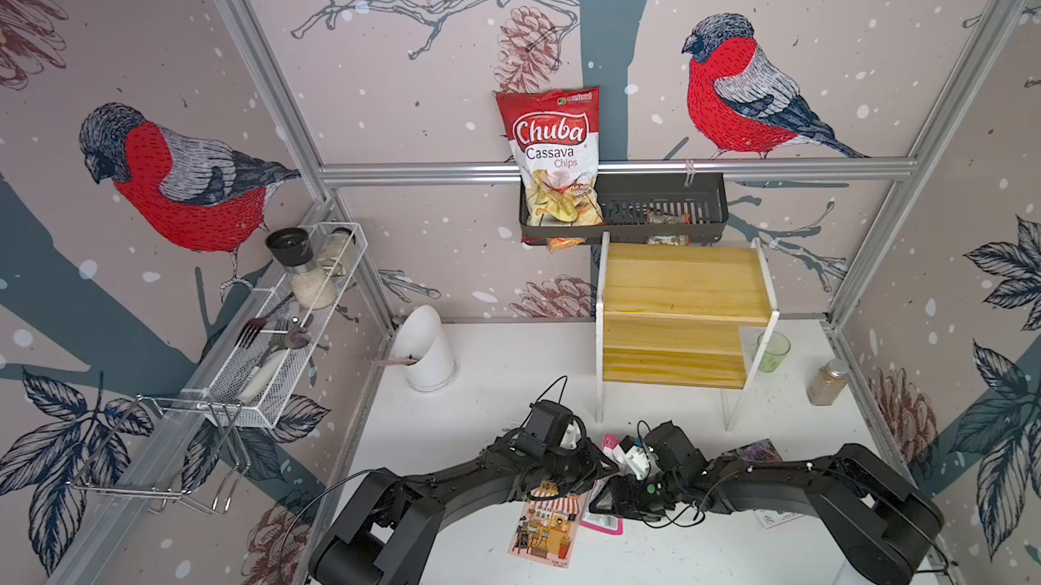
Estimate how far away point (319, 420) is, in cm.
98.1
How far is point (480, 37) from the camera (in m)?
0.799
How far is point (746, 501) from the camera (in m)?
0.636
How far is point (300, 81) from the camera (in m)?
0.825
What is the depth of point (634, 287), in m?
0.822
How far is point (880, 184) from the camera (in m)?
1.016
